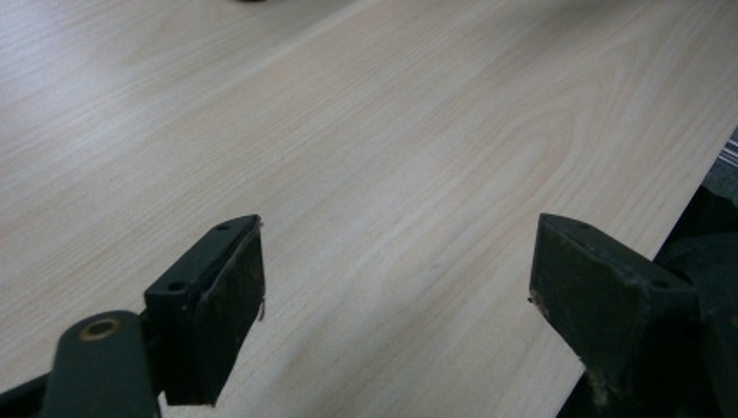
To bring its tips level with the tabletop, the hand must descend 31 mm.
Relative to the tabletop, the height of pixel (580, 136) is 0 mm.
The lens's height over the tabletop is 132 mm.
